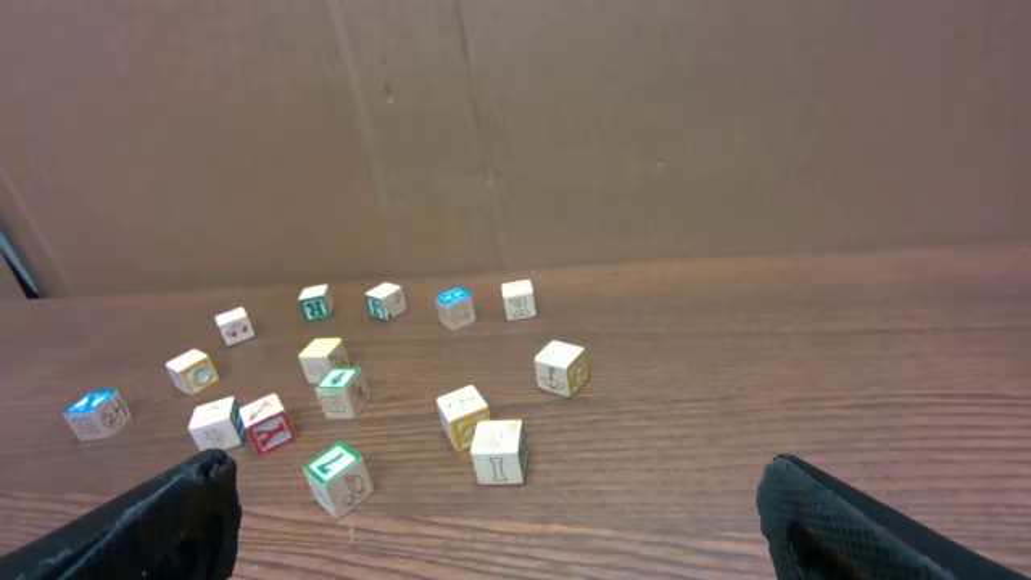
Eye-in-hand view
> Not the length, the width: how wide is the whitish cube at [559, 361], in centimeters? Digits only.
4.4
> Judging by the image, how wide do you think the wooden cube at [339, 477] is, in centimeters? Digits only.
3.8
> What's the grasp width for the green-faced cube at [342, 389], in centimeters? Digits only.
3.9
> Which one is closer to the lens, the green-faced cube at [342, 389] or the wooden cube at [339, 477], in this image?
wooden cube
